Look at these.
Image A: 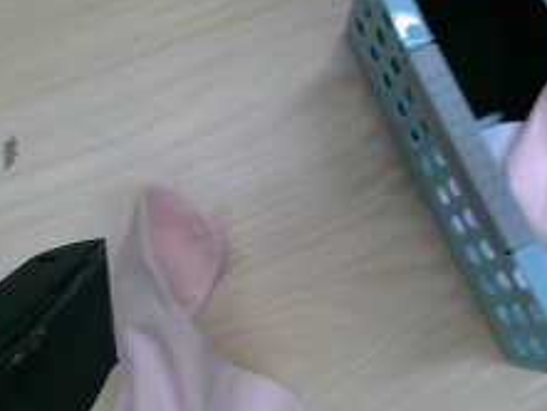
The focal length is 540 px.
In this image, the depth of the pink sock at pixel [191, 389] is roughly 24.1cm.
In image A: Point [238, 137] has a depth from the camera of 27.0cm.
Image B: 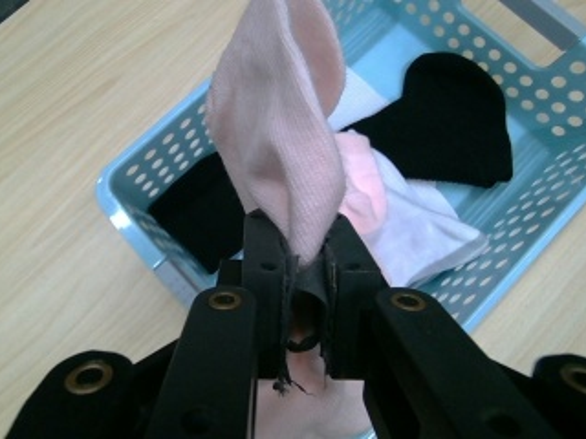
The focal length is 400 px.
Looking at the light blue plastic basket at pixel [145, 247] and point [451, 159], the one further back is point [451, 159].
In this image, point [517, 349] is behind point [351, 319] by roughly 22.8cm.
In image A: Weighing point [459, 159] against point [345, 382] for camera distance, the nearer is point [459, 159].
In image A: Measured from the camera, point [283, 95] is 27.6cm away.
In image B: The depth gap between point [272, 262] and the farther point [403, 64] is 26.1cm.
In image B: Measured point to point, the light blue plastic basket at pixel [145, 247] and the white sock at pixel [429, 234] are 18.9cm apart.
